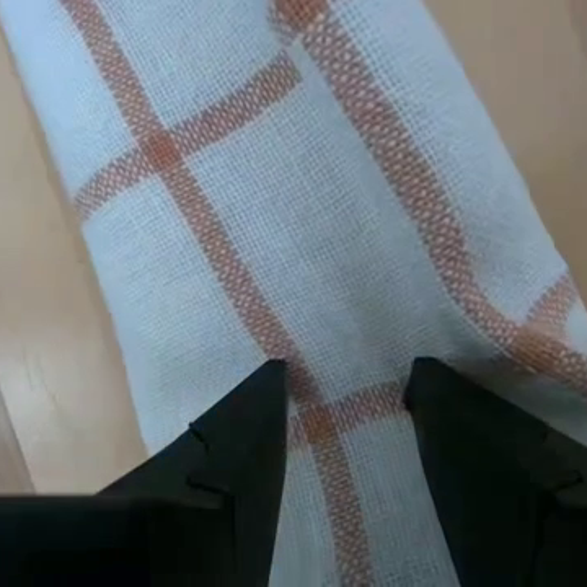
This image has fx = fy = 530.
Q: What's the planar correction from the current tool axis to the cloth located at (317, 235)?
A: left by 8 mm, then up by 28 mm
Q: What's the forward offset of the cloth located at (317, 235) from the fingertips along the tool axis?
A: approx. 16 mm
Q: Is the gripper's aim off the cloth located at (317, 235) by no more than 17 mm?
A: no
